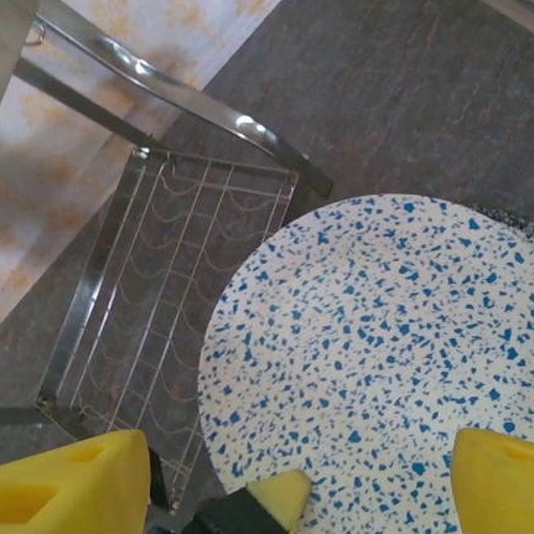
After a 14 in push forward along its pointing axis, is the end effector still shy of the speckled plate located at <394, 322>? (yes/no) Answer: no
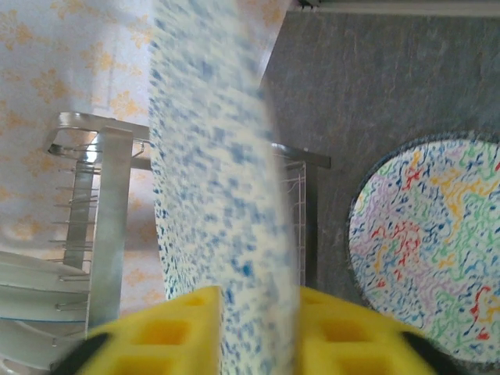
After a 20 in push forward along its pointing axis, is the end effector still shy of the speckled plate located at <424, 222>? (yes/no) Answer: no
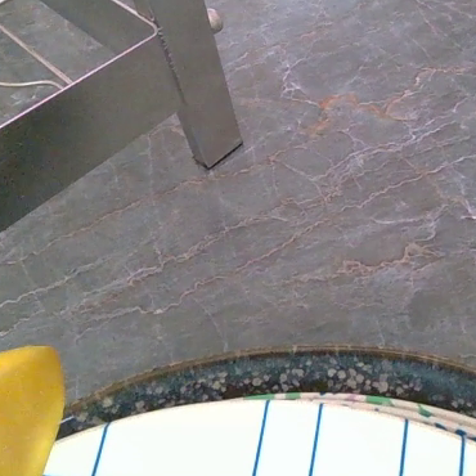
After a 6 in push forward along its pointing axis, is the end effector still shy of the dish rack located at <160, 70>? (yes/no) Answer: no
